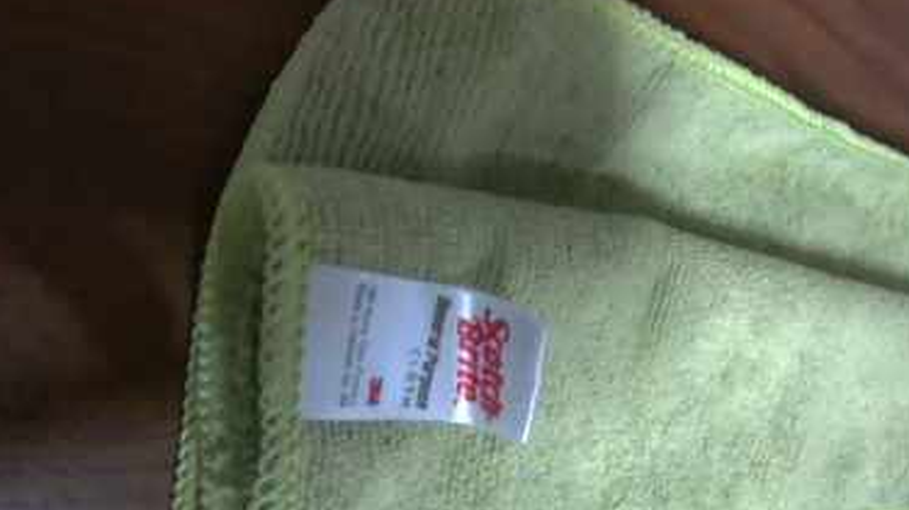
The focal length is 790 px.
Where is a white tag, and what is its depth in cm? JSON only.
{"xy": [421, 348], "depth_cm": 11.8}
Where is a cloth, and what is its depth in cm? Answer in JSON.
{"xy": [805, 404], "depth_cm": 20.1}
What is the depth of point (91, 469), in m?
0.120
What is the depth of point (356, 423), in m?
0.117
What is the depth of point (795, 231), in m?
0.210
